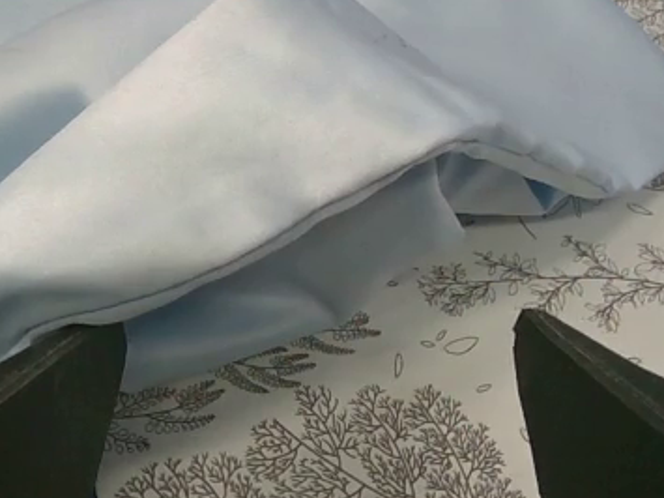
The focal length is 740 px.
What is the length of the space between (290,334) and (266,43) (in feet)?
0.262

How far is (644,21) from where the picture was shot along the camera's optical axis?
0.308m

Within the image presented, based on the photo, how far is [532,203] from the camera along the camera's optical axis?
0.785ft

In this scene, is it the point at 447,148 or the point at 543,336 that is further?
the point at 447,148

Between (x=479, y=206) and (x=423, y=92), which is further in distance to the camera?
(x=479, y=206)

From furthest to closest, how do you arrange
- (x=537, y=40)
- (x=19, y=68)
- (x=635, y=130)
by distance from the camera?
1. (x=537, y=40)
2. (x=635, y=130)
3. (x=19, y=68)

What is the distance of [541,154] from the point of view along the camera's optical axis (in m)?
0.196

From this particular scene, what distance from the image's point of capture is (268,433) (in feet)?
0.652

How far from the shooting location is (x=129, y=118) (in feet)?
0.454

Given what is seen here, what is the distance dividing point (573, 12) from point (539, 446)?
203 millimetres

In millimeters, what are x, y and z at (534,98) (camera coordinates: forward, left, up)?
(260, -72, 53)

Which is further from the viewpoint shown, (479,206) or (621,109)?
(621,109)

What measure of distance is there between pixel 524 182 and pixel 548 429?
11.5 centimetres

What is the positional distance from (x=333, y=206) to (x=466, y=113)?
0.038 metres

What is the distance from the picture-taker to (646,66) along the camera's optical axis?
0.268 meters

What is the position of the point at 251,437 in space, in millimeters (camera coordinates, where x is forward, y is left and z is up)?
(198, 22, -50)

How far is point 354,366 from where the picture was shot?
0.212 metres

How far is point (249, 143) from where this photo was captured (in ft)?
0.462

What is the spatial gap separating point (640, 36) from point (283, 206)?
0.667 ft

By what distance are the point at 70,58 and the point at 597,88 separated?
0.595ft

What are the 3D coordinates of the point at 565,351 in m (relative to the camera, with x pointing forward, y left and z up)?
(0.121, -0.038, -0.017)

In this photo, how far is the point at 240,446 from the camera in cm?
19.6

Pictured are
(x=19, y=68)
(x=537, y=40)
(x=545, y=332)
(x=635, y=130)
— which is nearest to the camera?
(x=545, y=332)
